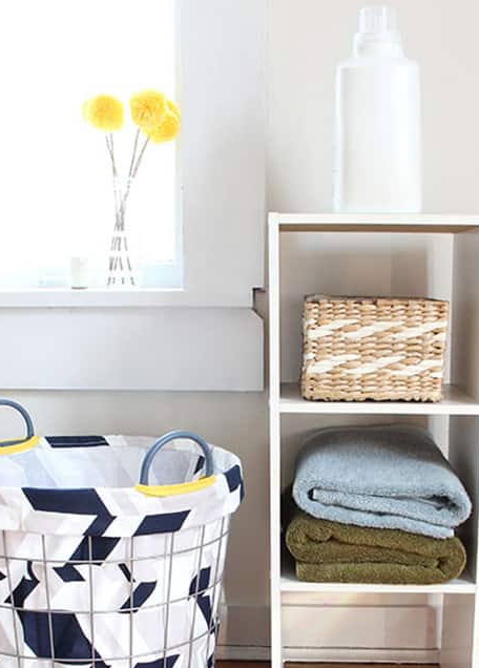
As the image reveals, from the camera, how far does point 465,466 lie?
1.51 m

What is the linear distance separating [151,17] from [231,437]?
75 cm

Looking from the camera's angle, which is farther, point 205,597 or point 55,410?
point 55,410

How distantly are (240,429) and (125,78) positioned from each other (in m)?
0.65

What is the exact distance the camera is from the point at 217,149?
1.61 m

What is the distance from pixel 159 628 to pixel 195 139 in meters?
0.77

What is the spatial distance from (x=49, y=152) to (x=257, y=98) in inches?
16.5

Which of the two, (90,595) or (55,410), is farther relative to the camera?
(55,410)

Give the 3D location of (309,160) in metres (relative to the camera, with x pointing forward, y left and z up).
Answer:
(1.63, -0.11, 0.28)

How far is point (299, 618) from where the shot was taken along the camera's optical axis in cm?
167

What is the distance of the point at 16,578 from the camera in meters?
1.24

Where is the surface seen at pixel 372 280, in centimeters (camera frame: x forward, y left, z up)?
(165, -22, 9)

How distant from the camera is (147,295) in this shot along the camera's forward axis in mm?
1630

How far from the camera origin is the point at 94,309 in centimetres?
164

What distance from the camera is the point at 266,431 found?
1671 mm

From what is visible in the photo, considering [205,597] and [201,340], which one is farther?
[201,340]

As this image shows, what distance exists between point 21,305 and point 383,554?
71 cm

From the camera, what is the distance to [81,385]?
1651mm

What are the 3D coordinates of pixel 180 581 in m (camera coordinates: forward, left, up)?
(1.29, 0.08, -0.33)

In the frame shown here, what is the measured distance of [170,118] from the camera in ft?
5.59

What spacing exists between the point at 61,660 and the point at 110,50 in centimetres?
105
